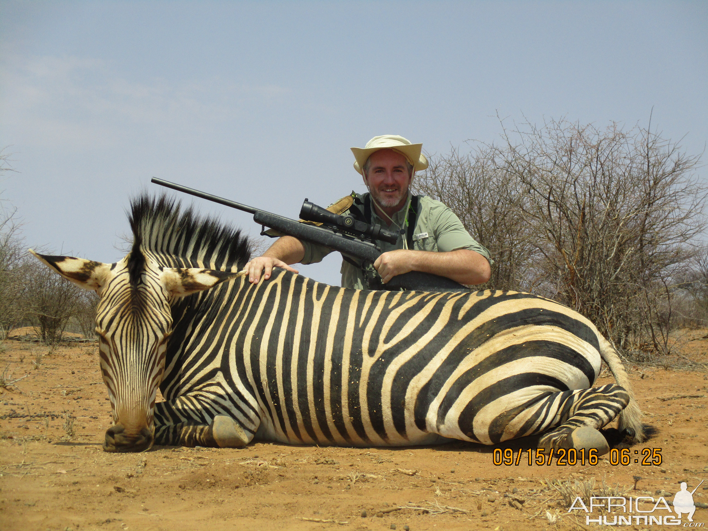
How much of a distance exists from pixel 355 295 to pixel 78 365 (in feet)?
20.4

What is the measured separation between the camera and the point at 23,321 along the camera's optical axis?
14219 millimetres

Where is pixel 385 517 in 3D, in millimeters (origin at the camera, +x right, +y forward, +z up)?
(130, 2354, -1026)

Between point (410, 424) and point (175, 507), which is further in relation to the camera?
point (410, 424)

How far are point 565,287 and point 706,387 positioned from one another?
2667mm

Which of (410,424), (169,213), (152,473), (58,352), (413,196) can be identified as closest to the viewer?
(152,473)

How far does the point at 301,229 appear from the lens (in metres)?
4.85

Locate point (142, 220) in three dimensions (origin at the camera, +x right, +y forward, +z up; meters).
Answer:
(-1.48, 4.05, 0.32)

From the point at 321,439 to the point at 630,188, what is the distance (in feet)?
21.4

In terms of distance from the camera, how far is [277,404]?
12.3 feet

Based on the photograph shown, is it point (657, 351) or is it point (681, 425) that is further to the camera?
point (657, 351)

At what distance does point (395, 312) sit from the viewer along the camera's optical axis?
3816 mm

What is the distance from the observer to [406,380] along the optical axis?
3576 millimetres

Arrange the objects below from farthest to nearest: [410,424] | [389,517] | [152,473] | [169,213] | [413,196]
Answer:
[413,196]
[169,213]
[410,424]
[152,473]
[389,517]

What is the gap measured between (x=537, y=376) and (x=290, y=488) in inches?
62.5

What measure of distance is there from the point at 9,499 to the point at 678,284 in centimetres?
817

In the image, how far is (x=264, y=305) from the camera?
4.04 m

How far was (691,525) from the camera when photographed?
2.21m

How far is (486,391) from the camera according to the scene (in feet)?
11.2

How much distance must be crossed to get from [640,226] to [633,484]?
632 cm

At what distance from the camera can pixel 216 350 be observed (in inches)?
153

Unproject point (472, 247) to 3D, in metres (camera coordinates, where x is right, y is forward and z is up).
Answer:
(1.01, 4.93, 0.15)

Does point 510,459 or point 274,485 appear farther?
point 510,459
